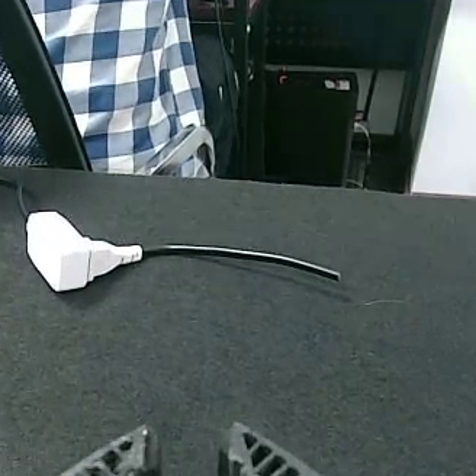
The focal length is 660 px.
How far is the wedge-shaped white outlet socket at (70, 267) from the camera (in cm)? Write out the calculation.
Physical size ~ 3.5 cm
Edges: (61, 293), (84, 235)
Size in pixels = sqrt((84 - 61)**2 + (293 - 235)**2) = 62 px
Distance = focal length * physical size / size in pixels = 660 * 3.5 / 62 = 37.3 cm
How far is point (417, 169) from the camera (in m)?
1.726
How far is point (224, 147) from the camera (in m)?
1.141
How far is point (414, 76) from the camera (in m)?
1.595
